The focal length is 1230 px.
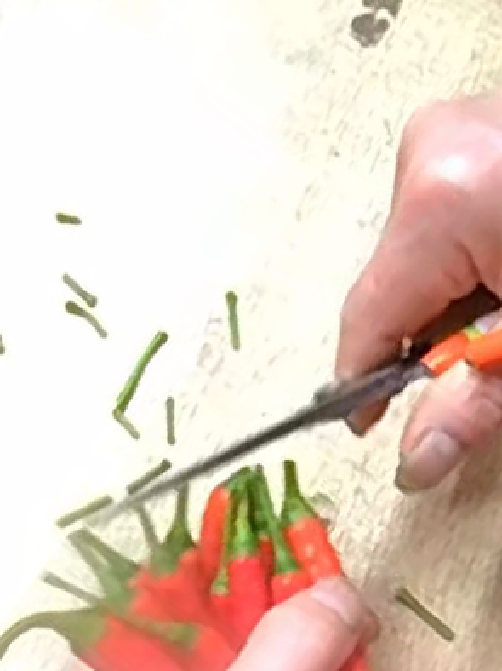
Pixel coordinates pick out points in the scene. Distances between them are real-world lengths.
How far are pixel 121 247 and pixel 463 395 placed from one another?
0.165m

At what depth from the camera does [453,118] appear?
0.985 feet

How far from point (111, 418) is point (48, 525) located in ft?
0.132

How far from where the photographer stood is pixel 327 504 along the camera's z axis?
383 millimetres

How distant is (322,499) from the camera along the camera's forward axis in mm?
384

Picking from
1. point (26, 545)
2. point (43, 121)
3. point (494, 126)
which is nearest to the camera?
point (494, 126)

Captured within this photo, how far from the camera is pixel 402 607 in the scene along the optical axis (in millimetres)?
369

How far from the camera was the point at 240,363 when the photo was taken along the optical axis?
408 millimetres

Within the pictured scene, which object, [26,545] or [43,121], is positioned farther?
[43,121]

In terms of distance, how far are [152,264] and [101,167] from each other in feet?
0.142

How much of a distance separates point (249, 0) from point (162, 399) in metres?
0.165

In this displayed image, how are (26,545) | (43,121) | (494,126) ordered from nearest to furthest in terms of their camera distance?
(494,126) < (26,545) < (43,121)

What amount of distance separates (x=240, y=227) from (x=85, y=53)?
0.092 m

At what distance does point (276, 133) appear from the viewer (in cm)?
44.9

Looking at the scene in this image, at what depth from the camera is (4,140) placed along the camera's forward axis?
1.460 feet

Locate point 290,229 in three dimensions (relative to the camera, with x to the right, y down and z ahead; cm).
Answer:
(1.4, -3.6, 43.2)

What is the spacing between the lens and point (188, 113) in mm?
453

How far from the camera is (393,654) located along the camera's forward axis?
0.363m

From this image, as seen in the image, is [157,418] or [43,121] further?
[43,121]

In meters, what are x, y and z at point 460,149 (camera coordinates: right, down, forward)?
(0.049, -0.043, 0.292)

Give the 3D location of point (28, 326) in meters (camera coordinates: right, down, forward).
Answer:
(-0.074, -0.003, 0.412)

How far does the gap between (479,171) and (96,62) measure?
0.701 ft
